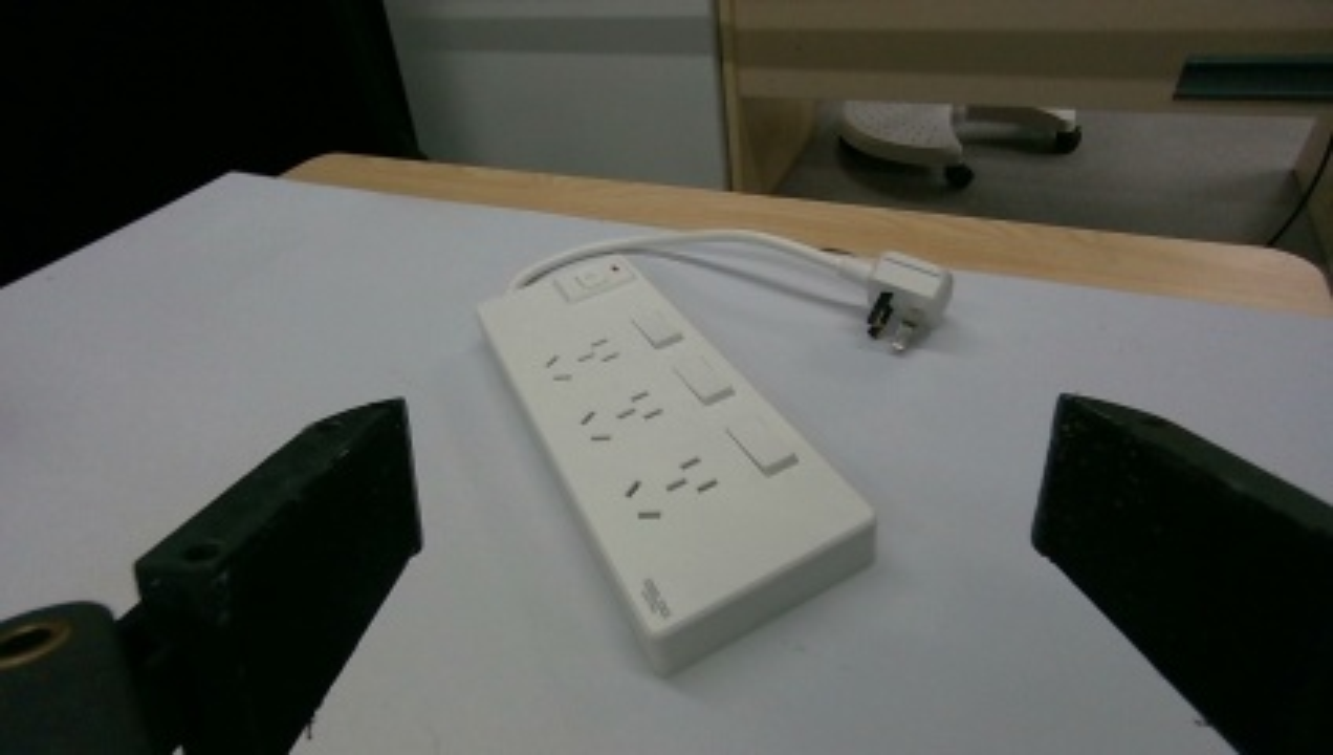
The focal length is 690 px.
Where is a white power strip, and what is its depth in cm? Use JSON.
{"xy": [727, 526], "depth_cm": 22.9}
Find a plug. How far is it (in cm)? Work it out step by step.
Position in the image: (910, 284)
Endpoints: (887, 252), (920, 330)
Size in the image = √((920 − 887)² + (330 − 252)²) = 85 px
Real size ≈ 4.1 cm
Distance from the camera = focal length × real size / size in the image = 690 × 4.1 / 85 = 33.3 cm
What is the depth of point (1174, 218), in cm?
150.4
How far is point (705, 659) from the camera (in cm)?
22.0
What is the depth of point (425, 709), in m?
0.219
